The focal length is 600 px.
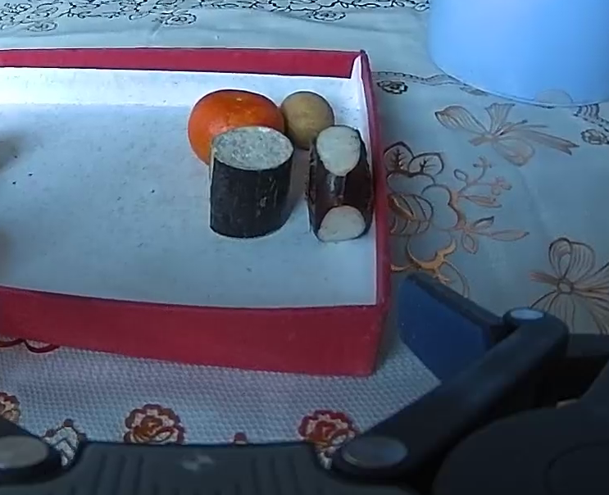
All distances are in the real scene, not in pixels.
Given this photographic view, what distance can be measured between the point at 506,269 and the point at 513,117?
0.126 meters

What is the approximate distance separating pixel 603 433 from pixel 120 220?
22.2cm

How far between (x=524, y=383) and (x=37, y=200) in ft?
0.788

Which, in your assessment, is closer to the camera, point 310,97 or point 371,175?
point 371,175

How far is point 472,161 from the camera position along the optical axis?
29.1cm

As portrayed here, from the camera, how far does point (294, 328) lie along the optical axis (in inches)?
6.94

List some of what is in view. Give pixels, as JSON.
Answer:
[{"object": "small tan fruit", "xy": [306, 117]}]

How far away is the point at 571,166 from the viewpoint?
0.941ft

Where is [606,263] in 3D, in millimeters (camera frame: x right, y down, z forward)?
(125, 12, 231)

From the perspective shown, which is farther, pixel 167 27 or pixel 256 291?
pixel 167 27

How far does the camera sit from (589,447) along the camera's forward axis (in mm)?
61

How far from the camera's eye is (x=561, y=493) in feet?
0.181

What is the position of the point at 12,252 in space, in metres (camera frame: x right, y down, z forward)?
(-0.119, 0.005, 0.233)

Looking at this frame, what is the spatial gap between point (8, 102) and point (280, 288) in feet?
0.747

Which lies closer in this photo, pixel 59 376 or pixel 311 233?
pixel 59 376

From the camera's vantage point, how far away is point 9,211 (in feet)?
0.835

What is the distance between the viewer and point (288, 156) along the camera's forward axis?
233mm

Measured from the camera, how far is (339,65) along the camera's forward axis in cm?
31.5
